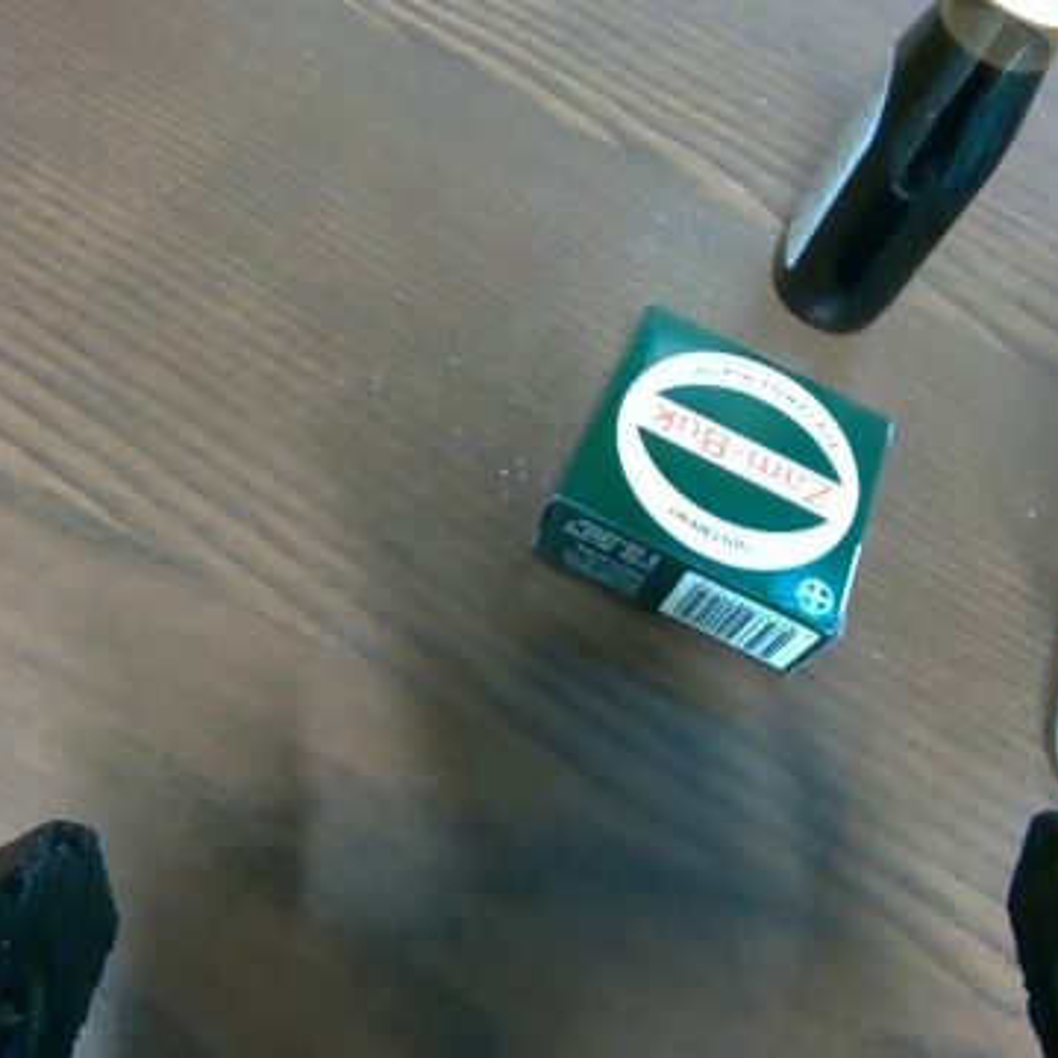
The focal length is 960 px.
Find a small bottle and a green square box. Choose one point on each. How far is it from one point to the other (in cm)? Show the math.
Small bottle: at (921, 148), depth: about 21.8 cm
Green square box: at (703, 515), depth: about 19.8 cm
Gap in the image plane: about 10.0 cm
Depth gap = 21.8 - 19.8 = 2.0 cm
Straight-line distance = sqrt(gap in the image plane^2 + depth gap^2) = sqrt(10.0^2 + 2.0^2) = 10.2 cm
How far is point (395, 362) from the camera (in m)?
0.230
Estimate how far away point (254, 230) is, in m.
0.240
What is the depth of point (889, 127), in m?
0.221
